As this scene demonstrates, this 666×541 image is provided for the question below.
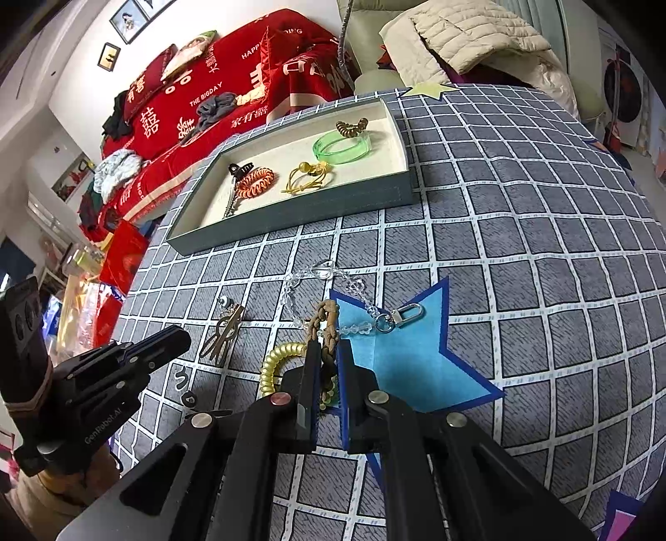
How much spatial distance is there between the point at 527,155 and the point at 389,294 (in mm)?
232

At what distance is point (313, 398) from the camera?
0.251 ft

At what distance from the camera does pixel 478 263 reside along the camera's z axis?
0.159 m

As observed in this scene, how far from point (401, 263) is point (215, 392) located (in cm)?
17.8

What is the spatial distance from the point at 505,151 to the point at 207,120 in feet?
4.829

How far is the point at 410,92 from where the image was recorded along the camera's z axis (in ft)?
1.140

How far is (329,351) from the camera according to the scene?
0.120 metres

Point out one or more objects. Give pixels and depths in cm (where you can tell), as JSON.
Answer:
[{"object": "blue paper star", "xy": [416, 354], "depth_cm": 14.6}, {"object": "silver clasp", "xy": [406, 312], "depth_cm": 16.2}, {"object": "clear crystal bead chain", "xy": [324, 275]}]

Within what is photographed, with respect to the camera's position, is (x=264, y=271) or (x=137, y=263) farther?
(x=137, y=263)

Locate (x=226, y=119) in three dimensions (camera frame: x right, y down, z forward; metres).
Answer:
(-0.505, -0.836, 1.029)

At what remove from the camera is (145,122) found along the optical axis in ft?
4.590

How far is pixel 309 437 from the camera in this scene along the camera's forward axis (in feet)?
0.204

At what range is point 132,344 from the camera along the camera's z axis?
15.6 cm

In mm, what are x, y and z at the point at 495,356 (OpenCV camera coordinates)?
(102, 44, 126)

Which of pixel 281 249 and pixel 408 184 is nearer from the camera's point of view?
pixel 408 184

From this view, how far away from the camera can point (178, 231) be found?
29.7 centimetres

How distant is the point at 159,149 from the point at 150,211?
2.049 feet

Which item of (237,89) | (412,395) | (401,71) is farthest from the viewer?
(237,89)
